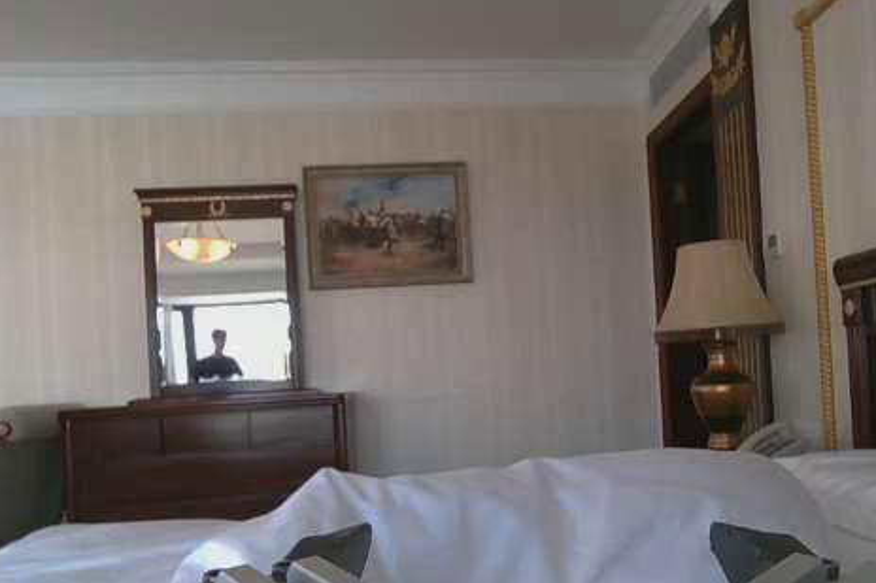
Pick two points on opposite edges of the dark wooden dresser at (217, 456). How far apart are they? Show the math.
Actual span: about 112.8 cm
Endpoints: (67, 465), (348, 449)
Apparent span = sqrt((348 - 67)^2 + (465 - 449)^2) = 281 px
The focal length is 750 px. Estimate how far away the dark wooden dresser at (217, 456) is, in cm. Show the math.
Distance from the camera = focal length * actual span / apparent span = 750 * 112.8 / 281 = 301.1 cm
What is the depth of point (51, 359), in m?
3.435
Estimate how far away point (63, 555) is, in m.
1.362
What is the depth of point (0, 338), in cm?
340.6
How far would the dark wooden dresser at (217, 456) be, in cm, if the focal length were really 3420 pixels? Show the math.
Distance from the camera = focal length * actual span / apparent span = 3420 * 112.8 / 281 = 1372.9 cm
